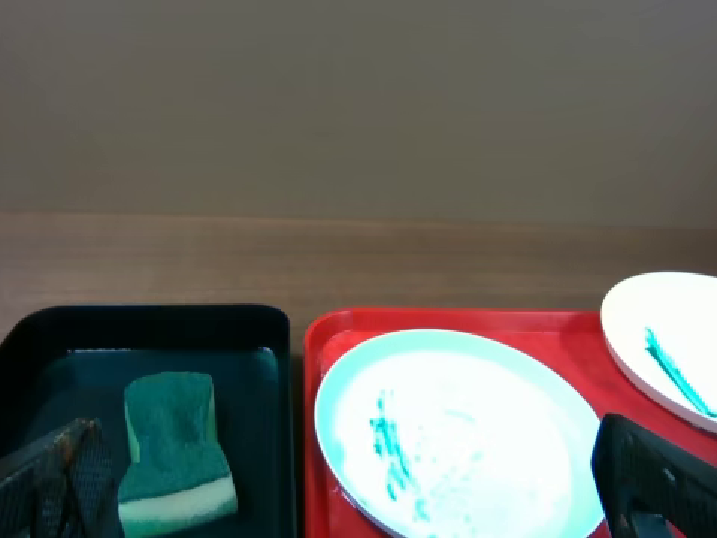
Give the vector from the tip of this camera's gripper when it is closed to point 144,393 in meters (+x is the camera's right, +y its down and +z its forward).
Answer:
(-0.128, 0.041, 0.194)

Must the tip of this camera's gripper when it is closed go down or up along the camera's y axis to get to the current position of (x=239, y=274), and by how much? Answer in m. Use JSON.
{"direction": "up", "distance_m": 0.029}

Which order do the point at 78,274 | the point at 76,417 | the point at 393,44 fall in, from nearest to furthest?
the point at 76,417, the point at 78,274, the point at 393,44

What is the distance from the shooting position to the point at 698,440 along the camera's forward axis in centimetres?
33.4

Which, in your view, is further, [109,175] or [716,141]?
[716,141]

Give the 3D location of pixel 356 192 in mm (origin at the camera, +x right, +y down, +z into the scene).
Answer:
(-3, -96, 606)

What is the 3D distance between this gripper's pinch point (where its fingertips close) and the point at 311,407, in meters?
0.24

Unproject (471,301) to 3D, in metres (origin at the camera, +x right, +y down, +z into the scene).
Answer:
(0.110, 0.031, 0.476)

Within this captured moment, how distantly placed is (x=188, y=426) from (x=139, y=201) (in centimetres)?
38.2

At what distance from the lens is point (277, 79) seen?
52.9 centimetres

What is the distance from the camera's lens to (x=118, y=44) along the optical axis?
0.49 m

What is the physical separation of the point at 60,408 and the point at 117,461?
0.210 feet

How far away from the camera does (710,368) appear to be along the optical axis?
39.8 centimetres

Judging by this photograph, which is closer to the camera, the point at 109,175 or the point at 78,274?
the point at 78,274

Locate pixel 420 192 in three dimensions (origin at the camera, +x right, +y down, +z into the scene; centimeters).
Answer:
(7.8, -9.8, 61.7)

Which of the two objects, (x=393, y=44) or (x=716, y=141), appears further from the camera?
(x=716, y=141)

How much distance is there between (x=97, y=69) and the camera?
1.640 ft

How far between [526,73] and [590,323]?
302 mm

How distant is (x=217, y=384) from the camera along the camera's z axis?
1.123 feet

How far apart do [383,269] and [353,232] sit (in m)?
0.09

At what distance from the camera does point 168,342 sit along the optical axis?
364mm

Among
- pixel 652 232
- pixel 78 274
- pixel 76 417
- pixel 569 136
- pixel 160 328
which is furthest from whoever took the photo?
pixel 652 232

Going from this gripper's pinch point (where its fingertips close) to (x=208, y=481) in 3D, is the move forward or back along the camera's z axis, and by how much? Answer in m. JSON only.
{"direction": "forward", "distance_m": 0.148}

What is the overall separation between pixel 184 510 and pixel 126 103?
443 millimetres

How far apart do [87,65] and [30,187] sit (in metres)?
0.16

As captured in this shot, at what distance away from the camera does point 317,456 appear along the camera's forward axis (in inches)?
11.52

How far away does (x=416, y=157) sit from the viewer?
0.59 metres
